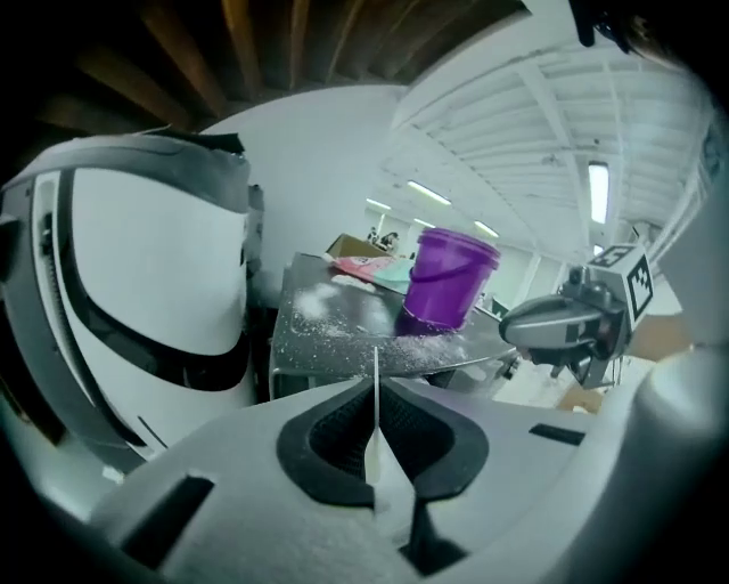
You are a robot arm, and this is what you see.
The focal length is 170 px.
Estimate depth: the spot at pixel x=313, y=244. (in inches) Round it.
56 inches
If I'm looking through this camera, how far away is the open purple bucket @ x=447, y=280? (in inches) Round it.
11 inches
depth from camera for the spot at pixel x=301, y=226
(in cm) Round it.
130 centimeters
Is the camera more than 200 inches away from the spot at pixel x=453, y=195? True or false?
false
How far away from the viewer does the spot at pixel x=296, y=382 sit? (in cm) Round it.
13 centimeters
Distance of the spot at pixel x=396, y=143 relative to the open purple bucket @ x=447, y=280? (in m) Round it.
3.15 meters
